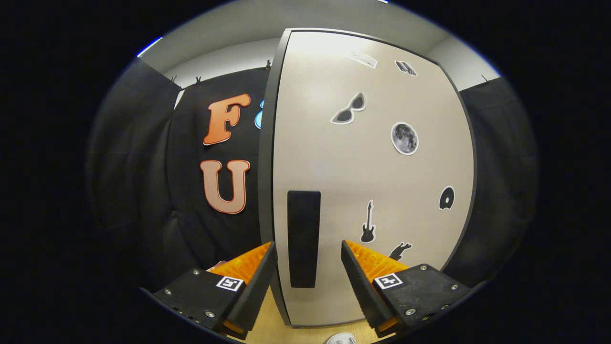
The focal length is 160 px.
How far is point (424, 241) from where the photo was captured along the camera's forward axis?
0.174 metres

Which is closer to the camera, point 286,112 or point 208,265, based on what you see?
point 286,112

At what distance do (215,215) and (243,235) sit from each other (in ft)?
0.673

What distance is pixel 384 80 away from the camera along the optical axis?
0.528ft

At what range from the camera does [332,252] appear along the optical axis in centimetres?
17.0

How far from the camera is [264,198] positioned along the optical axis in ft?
0.542

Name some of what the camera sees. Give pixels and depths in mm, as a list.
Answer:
- shoe cabinet door [372,157]: 166 mm

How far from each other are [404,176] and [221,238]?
92.7 centimetres

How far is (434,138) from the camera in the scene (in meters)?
0.166

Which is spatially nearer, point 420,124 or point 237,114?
point 420,124

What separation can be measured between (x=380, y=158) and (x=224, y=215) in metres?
0.813

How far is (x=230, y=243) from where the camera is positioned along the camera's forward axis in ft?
2.390

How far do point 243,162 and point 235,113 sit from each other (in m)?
0.322

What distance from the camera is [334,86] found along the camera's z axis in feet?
0.526

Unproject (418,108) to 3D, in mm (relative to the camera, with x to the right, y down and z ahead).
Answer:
(157, -116, 163)

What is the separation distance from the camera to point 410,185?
0.553 feet

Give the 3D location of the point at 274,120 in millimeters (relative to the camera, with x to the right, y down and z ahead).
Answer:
(-40, -74, 161)
